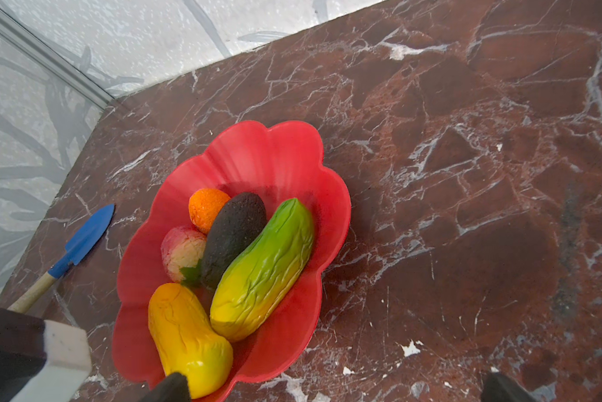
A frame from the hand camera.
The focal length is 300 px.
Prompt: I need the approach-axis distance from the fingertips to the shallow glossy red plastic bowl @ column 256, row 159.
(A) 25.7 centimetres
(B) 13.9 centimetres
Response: (A) 25.7 centimetres

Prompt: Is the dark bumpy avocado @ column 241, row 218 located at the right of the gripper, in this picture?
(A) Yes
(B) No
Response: (B) No

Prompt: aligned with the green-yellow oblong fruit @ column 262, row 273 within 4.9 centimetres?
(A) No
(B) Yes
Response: (A) No

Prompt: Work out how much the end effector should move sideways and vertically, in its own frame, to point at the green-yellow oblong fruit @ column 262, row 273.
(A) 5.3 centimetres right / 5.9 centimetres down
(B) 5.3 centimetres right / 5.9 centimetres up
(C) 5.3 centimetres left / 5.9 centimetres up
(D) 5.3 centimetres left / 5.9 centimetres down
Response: (D) 5.3 centimetres left / 5.9 centimetres down

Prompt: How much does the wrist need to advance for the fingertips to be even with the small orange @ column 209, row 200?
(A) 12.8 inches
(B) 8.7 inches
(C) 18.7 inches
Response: (B) 8.7 inches

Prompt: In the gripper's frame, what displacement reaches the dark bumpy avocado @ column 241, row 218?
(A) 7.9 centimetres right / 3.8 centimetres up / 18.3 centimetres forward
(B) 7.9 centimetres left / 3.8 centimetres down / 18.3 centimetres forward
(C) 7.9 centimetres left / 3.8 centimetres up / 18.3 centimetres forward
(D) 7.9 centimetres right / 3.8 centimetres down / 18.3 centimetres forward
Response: (B) 7.9 centimetres left / 3.8 centimetres down / 18.3 centimetres forward

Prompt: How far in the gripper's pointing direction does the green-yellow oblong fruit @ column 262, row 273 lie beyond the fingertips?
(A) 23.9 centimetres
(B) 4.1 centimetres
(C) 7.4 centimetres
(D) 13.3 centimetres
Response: (D) 13.3 centimetres

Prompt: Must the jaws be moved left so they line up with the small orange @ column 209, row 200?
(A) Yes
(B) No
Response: (A) Yes

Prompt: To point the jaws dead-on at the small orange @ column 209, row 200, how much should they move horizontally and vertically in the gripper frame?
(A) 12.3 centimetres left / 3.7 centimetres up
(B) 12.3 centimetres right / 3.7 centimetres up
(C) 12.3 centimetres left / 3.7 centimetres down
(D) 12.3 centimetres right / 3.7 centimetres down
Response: (C) 12.3 centimetres left / 3.7 centimetres down

